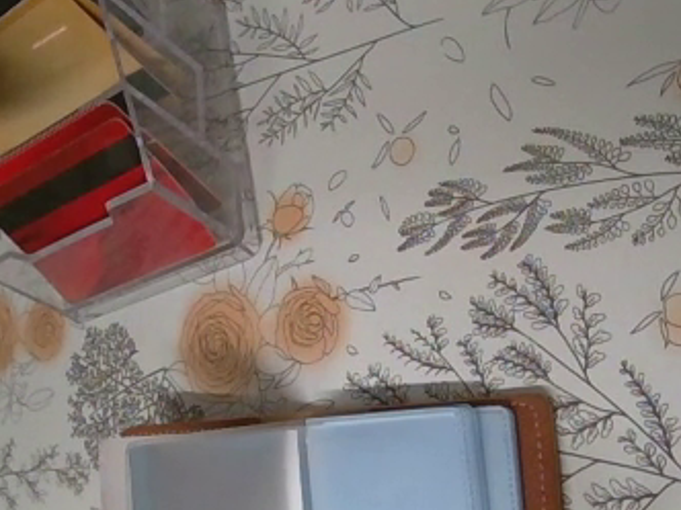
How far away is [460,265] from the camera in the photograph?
0.788ft

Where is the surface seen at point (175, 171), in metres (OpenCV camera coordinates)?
(-0.054, -0.027, 0.270)

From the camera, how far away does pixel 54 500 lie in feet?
1.116

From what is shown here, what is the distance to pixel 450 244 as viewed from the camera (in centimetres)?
24.3

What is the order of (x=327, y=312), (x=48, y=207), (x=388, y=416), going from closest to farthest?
(x=388, y=416) < (x=327, y=312) < (x=48, y=207)

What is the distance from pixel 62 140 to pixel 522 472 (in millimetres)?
182

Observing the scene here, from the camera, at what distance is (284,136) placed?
28.6cm

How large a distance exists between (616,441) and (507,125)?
9.5 centimetres

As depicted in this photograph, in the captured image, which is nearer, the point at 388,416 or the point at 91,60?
the point at 388,416

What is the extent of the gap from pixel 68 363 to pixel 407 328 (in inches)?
6.65

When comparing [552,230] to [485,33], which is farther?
[485,33]

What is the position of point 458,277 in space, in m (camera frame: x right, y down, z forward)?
(0.035, 0.007, 0.240)

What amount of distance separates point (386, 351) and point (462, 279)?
3.4 cm

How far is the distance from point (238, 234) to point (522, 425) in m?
0.122

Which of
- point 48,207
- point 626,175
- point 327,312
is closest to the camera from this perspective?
point 626,175

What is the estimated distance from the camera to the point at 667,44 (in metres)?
0.213

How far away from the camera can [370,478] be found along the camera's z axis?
0.778ft

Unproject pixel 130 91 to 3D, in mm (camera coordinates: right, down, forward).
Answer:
(-66, -51, 258)

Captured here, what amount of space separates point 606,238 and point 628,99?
0.124ft

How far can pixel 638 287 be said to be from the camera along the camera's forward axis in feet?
0.685

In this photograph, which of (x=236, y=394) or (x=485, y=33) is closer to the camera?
(x=485, y=33)

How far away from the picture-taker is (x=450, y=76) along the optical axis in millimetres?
250

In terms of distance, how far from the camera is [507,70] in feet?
0.785
